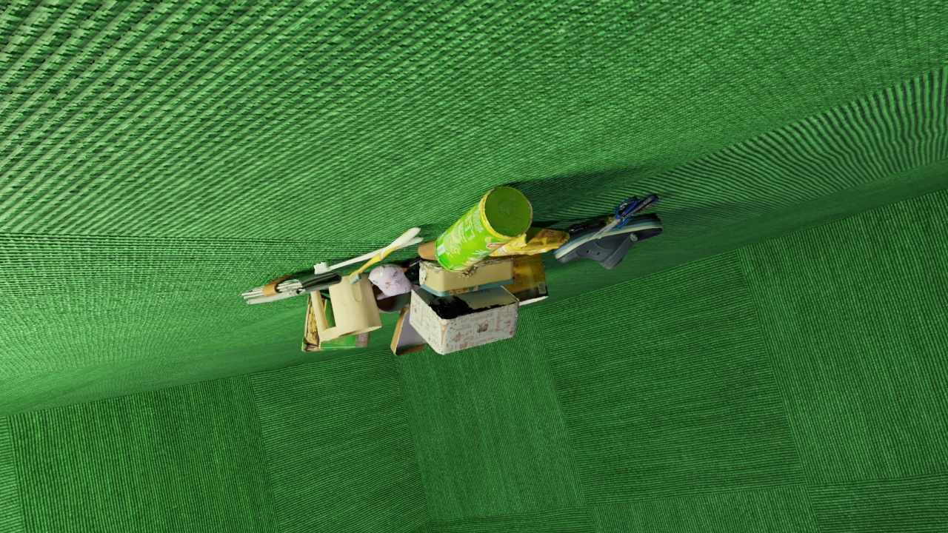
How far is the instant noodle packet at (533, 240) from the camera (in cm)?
121.8
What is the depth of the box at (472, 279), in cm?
126.8
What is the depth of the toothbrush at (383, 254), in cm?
104.5
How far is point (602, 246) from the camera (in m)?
1.344
